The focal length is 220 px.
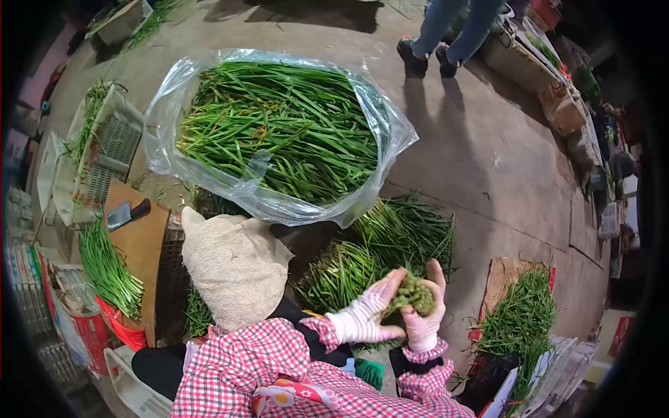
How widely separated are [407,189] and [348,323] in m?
0.64

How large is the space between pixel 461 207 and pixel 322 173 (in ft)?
2.33

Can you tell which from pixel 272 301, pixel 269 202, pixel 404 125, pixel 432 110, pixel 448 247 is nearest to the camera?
pixel 272 301

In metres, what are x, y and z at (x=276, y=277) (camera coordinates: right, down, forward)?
(-0.099, 0.140, 0.390)

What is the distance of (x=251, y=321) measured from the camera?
305mm

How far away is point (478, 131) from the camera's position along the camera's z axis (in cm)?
85.1

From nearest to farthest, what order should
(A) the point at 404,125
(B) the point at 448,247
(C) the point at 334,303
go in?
(A) the point at 404,125 → (C) the point at 334,303 → (B) the point at 448,247

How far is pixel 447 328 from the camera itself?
756mm

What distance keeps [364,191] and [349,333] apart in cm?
26.1

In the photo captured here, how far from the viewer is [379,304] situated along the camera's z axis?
0.32 m

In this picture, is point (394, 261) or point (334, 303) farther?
point (394, 261)

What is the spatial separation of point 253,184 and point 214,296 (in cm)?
22.5

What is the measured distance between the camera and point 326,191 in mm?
458

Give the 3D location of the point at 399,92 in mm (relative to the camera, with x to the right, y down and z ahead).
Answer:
(343, -535, 885)

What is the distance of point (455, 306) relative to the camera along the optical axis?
76.1 centimetres

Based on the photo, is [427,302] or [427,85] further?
[427,85]

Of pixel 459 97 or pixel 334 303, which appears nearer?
pixel 334 303

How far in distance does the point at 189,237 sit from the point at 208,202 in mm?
521

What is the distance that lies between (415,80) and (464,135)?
0.38m

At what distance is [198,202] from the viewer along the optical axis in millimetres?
771

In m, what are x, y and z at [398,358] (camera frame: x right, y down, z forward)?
(0.138, 0.302, 0.324)

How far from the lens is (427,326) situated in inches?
11.12

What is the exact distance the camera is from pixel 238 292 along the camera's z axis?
307mm
